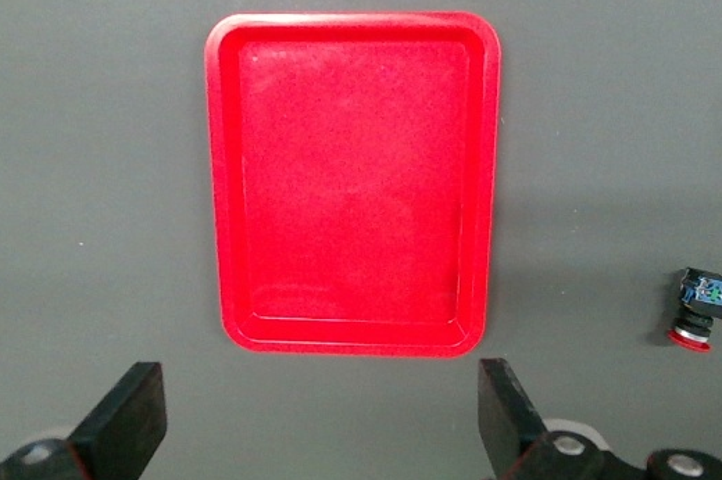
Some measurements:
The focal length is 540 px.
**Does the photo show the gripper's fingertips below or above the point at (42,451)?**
above

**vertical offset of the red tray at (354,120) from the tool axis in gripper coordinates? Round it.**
up 10 centimeters

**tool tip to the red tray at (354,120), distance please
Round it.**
approx 37 centimeters

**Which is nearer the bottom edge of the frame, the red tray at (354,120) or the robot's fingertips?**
the robot's fingertips

